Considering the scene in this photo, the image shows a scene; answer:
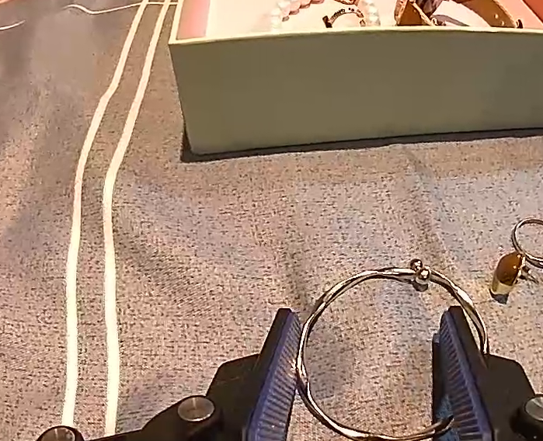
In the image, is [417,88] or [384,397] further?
[417,88]

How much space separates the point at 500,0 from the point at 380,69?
0.545ft

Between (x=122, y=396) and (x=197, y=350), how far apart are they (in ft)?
0.08

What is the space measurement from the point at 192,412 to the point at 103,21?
0.22 metres

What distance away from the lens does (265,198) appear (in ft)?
0.52

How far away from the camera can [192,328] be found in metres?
0.13

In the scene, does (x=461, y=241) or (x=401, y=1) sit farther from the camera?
(x=401, y=1)

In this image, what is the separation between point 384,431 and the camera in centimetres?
10.8

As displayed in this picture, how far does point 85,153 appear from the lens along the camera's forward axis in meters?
0.17

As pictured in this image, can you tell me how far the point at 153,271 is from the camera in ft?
0.46

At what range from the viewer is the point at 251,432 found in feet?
0.25

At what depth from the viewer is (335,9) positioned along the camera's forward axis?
0.783 feet

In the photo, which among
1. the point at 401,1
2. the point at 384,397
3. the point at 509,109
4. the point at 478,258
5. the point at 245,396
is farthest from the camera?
the point at 401,1

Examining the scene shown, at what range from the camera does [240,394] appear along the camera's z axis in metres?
0.09

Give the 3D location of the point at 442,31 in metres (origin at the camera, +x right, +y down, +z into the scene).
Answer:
(0.053, -0.061, 0.137)

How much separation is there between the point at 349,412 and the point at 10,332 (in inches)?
4.03

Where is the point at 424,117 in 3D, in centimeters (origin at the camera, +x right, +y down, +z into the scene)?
(5.6, -3.8, 16.7)

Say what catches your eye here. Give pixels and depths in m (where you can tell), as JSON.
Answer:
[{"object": "silver ring", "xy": [537, 237]}, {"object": "silver bangle", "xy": [390, 355]}, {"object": "pale green box", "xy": [419, 83], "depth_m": 0.154}, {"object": "pearl bracelet", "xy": [295, 8]}]
